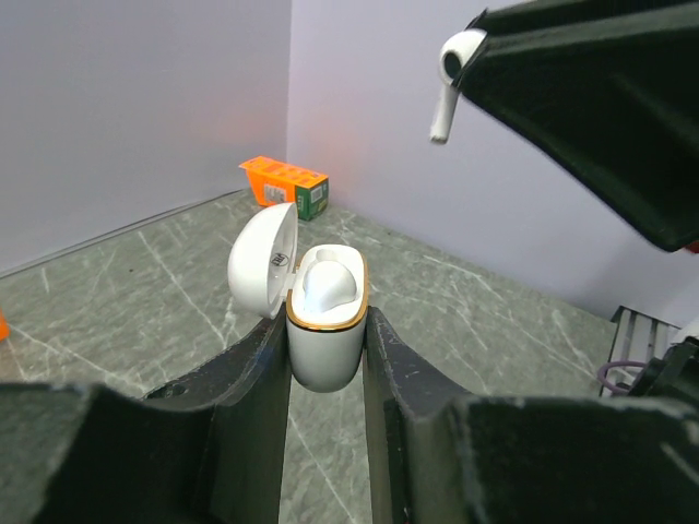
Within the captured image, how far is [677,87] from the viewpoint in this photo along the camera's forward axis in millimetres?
101

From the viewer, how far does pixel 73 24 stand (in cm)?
55.5

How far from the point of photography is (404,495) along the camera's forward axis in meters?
0.06

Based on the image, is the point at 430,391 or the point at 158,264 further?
the point at 158,264

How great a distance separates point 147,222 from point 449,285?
1.722 feet

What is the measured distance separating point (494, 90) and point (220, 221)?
0.71 m

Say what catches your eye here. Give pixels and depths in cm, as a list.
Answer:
- earbud (451, 74): 11.5 cm
- white charging case (323, 346): 11.3 cm

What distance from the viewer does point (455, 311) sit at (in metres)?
0.62

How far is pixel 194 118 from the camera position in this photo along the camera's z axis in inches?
29.50

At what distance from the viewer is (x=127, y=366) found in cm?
47.9

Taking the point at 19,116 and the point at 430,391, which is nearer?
the point at 430,391

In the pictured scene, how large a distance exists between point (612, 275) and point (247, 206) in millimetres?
642

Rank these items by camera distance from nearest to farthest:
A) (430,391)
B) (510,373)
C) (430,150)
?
(430,391)
(510,373)
(430,150)

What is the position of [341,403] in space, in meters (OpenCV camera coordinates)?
(-0.007, 0.152, 0.468)

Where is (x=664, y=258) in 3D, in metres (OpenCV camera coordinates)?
(0.457, -0.010, 0.611)

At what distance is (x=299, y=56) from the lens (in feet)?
2.74

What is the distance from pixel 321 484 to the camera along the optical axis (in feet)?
1.28

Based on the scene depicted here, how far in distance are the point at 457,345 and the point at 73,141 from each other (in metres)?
0.61
